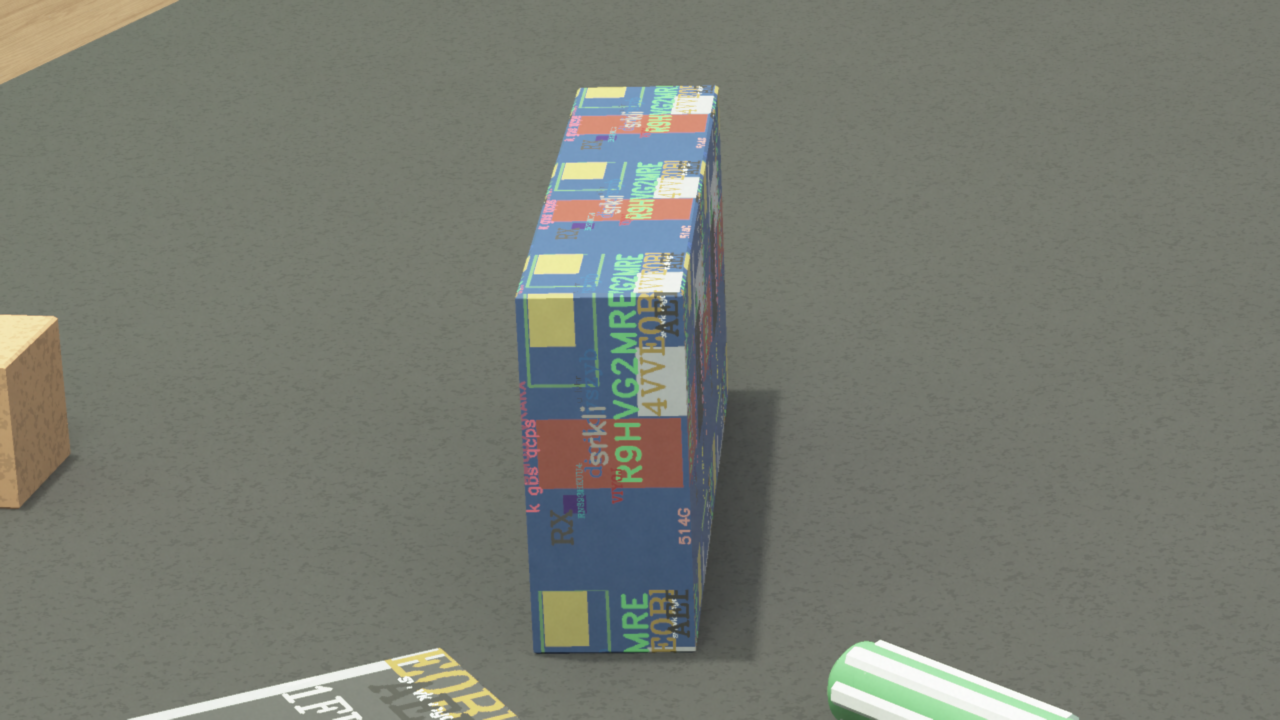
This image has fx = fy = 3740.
**Question:** Need depth of pixel [619, 158] from the camera.
**Answer:** 94.6 centimeters.

**Question:** which one closer to camera, pixel [213, 13] or the box @ [624, 373]?
**Answer:** The box @ [624, 373].

**Question:** Say the depth of pixel [676, 511].
**Answer:** 86.3 centimeters.

**Question:** Who's farther from the camera here, pixel [667, 617] or pixel [399, 429]?
**Answer:** Pixel [399, 429].

**Question:** the depth at pixel [957, 702]?
**Answer:** 80.1 centimeters.

**Question:** Quick one: depth of pixel [562, 463]?
**Answer:** 86.0 centimeters.

